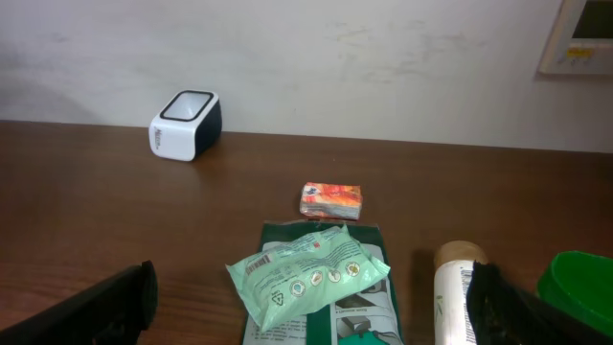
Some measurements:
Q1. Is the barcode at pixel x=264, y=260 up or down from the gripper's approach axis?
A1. It's down.

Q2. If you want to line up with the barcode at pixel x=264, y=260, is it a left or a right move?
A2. That's left.

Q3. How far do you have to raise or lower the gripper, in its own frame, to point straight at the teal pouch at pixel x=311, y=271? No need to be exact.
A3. The gripper should go 11 centimeters down.

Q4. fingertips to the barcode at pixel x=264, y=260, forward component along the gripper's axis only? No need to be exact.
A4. Around 15 centimeters to go.

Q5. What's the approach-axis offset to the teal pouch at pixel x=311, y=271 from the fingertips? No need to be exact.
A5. Still 13 centimeters.

